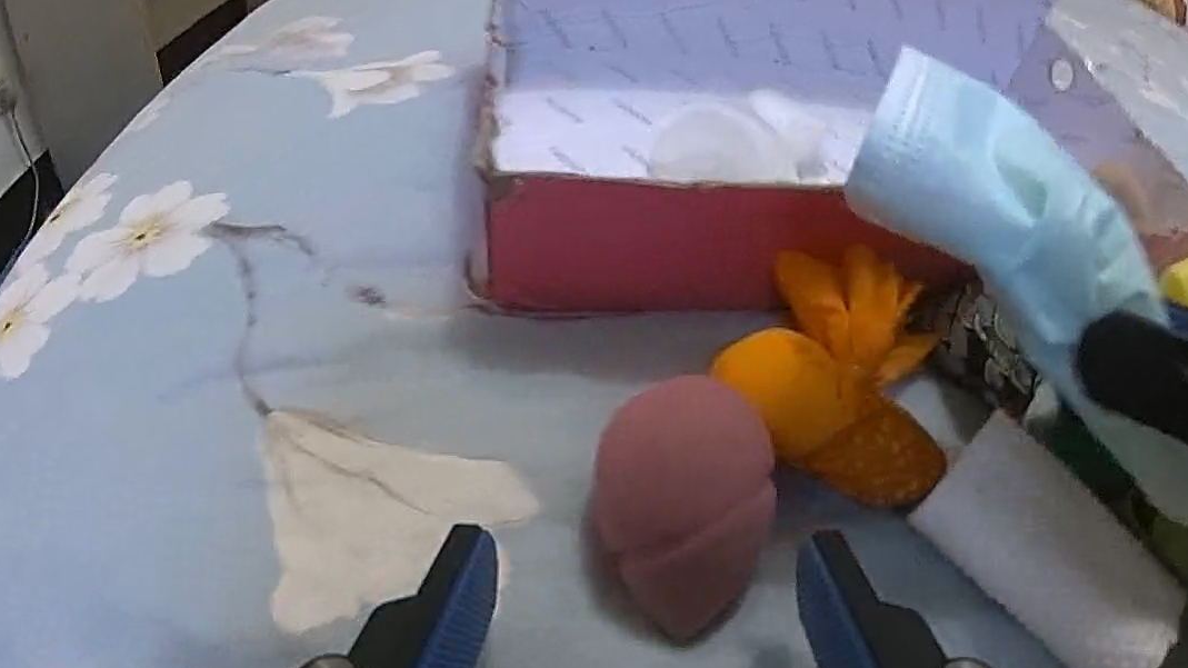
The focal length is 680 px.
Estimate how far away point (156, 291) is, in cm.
17.1
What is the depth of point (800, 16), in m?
0.286
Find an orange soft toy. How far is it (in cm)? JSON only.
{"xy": [832, 392], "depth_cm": 14.9}
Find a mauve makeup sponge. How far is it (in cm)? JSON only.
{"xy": [682, 492], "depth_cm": 12.6}
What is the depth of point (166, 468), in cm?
13.6
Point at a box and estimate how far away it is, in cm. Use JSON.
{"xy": [671, 242], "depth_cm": 17.1}
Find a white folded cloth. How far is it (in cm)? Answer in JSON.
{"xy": [1049, 570], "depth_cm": 13.2}
